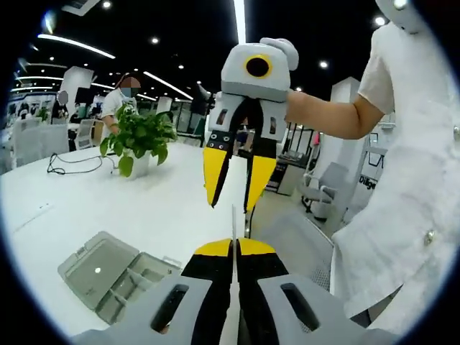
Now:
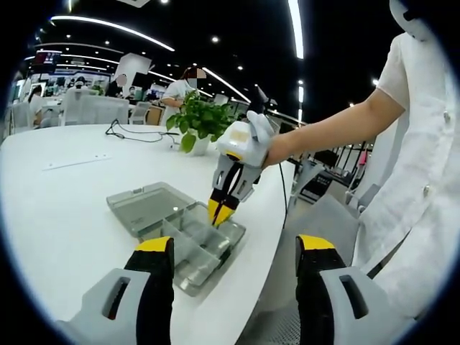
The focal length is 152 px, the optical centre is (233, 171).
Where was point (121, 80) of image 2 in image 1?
[62, 98]
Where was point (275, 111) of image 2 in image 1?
hidden
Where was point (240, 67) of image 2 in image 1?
[181, 66]
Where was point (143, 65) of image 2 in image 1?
[85, 78]
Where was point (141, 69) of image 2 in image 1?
[83, 83]
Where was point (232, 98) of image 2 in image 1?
[176, 99]
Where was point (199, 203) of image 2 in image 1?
[143, 253]
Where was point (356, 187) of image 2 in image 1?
[313, 167]
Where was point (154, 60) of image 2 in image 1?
[96, 71]
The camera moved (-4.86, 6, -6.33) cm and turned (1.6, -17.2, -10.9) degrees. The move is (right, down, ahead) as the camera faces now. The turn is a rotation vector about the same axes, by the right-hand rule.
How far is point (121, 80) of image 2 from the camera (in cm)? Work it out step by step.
Match in image 1: (62, 98)
Lens distortion: too large to triangulate
Depth ≈ 241.5 cm
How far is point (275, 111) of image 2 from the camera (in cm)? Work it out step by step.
Match in image 1: hidden, so can't triangulate
Depth ≈ 524.3 cm
